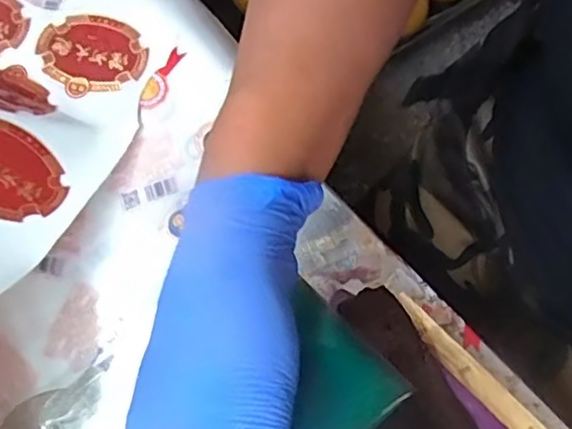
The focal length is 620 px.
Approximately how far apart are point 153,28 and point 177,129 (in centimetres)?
7.3

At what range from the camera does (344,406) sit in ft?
0.653

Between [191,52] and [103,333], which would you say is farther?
[191,52]

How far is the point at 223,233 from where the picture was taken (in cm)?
22.0

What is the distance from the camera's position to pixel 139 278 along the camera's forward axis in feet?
1.184

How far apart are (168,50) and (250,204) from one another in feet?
0.701

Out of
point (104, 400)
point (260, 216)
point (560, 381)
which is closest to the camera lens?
point (260, 216)

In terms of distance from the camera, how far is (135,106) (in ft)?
1.279

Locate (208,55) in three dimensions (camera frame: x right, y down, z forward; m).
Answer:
(-0.049, -0.101, 0.399)

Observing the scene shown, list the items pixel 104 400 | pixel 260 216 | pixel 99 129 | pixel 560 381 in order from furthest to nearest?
1. pixel 560 381
2. pixel 99 129
3. pixel 104 400
4. pixel 260 216

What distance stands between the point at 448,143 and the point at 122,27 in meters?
0.252

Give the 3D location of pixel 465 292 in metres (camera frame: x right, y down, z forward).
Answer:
(0.137, 0.059, 0.461)

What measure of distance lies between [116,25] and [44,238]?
0.513ft

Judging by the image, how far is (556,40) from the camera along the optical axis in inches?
11.76

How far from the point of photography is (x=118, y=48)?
0.405 m

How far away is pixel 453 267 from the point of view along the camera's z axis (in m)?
0.465

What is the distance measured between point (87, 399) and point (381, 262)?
181mm

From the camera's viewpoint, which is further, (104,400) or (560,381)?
(560,381)

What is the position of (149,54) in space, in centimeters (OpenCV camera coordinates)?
(-8.6, -10.1, 39.9)

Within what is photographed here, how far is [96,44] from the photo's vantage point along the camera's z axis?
0.405 meters

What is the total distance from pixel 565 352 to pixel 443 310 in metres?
0.152

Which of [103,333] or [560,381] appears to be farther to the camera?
[560,381]

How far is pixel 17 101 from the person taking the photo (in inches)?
14.89
